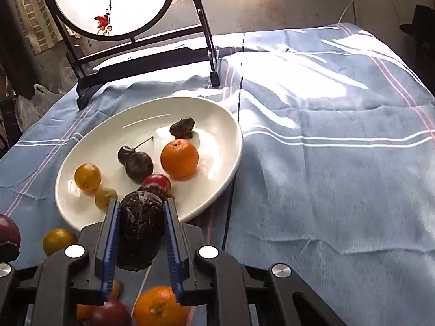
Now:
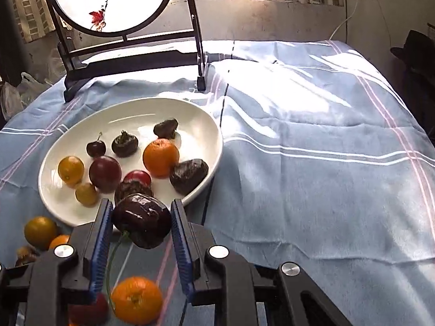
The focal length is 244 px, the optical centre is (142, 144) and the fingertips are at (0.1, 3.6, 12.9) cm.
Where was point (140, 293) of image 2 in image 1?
[164, 304]
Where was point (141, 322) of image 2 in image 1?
out of view
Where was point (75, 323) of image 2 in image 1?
out of view
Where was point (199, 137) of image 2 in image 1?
[217, 134]
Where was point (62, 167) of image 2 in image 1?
[79, 175]
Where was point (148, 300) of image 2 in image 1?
[173, 311]
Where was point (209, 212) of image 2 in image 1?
[233, 212]
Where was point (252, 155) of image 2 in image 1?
[274, 148]
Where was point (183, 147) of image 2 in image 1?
[201, 145]
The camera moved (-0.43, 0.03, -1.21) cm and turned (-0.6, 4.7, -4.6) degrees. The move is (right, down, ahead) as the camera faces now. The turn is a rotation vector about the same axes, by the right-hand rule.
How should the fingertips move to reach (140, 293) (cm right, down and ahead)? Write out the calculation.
Match in image 1: (164, 304)
Lens distortion: too large to triangulate
Depth ≈ 16.7 cm
Right of the camera ≈ -0.2 cm
Down from the camera ≈ 11.8 cm
From the fingertips = (right, down, depth) − fingertips = (-0.2, 11.8, 16.7) − (0.1, 3.6, 12.9) = (-0.3, 8.2, 3.8) cm
Between the fingers? no
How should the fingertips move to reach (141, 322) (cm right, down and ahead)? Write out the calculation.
Match in image 1: out of view, so can't triangulate
Depth ≈ 16.0 cm
Right of the camera ≈ -0.1 cm
Down from the camera ≈ 14.5 cm
From the fingertips = (right, down, depth) − fingertips = (-0.1, 14.5, 16.0) − (0.1, 3.6, 12.9) = (-0.2, 10.9, 3.1) cm
Between the fingers? no
